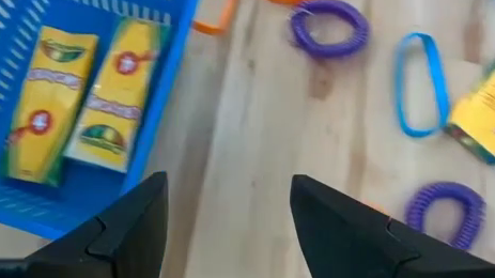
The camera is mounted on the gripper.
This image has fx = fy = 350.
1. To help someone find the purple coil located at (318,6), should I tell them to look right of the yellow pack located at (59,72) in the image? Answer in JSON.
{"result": "yes"}
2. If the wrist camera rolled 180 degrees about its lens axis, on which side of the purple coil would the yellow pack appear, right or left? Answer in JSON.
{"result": "right"}
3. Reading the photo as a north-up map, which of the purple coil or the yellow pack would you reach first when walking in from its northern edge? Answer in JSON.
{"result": "the purple coil"}
